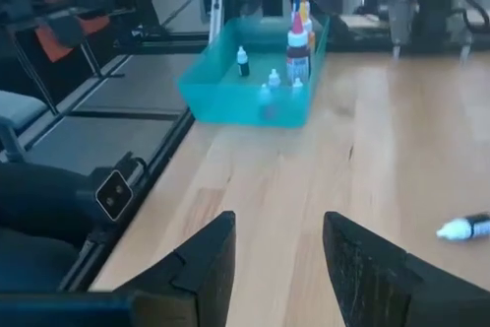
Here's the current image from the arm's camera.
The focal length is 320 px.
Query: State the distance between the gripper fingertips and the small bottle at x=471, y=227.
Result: 0.254 meters
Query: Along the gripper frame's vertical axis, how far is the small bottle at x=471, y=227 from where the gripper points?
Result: 0.086 meters down
